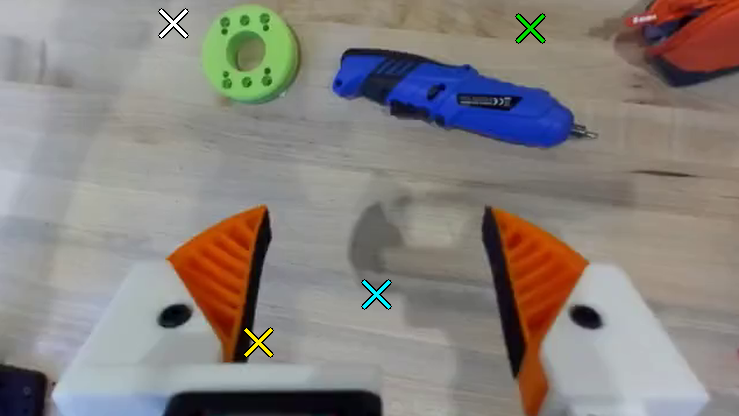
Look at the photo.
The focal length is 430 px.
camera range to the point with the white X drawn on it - 0.42m
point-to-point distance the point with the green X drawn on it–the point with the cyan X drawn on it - 0.28m
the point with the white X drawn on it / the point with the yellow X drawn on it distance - 0.32m
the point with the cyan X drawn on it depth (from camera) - 0.40m
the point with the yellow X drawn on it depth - 0.41m
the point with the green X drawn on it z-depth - 0.38m
